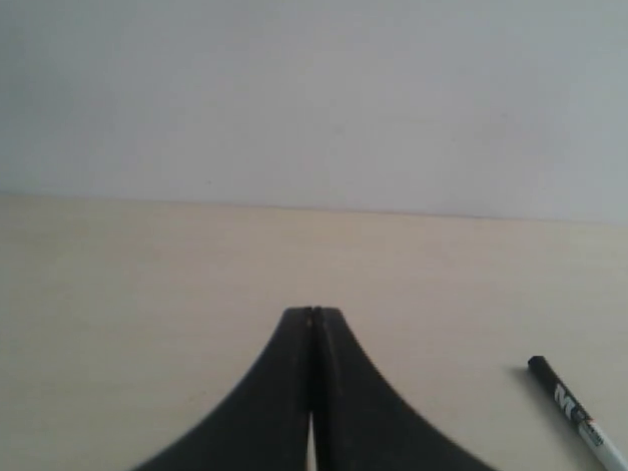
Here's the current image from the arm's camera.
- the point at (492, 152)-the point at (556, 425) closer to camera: point at (556, 425)
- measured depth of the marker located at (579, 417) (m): 0.402
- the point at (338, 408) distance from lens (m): 0.077
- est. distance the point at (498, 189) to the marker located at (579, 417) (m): 0.406
